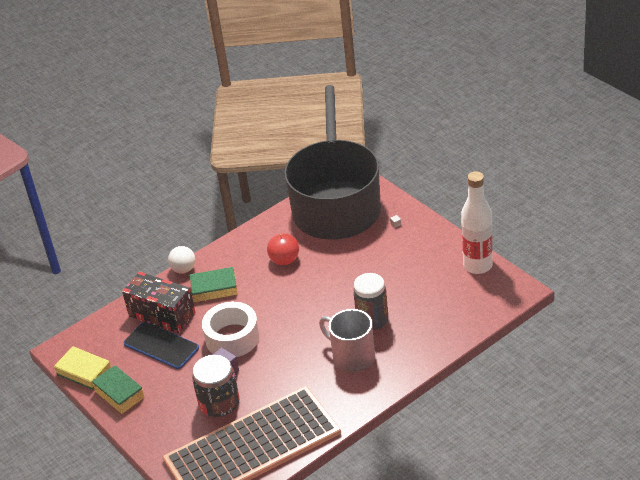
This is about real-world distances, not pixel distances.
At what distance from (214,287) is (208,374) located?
1.020 feet

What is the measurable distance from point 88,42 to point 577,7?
6.130 feet

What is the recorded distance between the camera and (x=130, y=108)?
4788 millimetres

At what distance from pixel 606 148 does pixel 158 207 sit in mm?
1477

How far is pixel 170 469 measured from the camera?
94.04 inches

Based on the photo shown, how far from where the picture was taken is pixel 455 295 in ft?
8.74

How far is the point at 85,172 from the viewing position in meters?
4.53

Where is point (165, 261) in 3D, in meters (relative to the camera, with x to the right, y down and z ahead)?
(-0.482, 0.067, 4.154)

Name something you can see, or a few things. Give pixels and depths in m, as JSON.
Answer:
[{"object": "phone", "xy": [161, 345], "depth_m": 2.629}, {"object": "bottle", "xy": [476, 227], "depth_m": 2.622}]

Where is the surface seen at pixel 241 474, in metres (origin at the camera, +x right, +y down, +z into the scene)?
(-0.139, 0.416, 2.362)

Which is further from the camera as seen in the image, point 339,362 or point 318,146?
point 318,146

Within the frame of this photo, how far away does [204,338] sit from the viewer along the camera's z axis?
2644mm

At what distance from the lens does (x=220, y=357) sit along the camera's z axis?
2468 mm

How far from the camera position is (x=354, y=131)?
3796mm

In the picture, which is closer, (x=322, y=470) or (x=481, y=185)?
(x=481, y=185)

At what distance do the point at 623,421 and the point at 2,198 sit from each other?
218.8cm

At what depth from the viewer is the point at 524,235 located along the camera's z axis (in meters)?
4.08

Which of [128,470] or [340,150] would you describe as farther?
[128,470]
